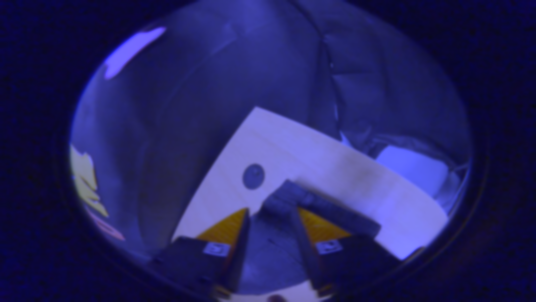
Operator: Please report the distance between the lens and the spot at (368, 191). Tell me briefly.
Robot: Roughly 14.5 cm from the viewpoint.
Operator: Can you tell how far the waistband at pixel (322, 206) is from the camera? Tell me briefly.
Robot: 16.9 cm, roughly.
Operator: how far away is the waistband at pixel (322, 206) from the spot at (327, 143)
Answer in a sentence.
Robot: It's about 11.4 cm.
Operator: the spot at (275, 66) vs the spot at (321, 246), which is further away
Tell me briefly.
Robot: Probably the spot at (275, 66).
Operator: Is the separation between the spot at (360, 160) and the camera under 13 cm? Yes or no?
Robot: No
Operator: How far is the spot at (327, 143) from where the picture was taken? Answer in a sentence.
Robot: I'd say 20.9 cm.
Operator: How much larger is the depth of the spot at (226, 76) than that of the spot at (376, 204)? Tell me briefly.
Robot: Roughly 11.5 cm.
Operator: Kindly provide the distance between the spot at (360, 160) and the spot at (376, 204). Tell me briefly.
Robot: Close to 7.9 cm.
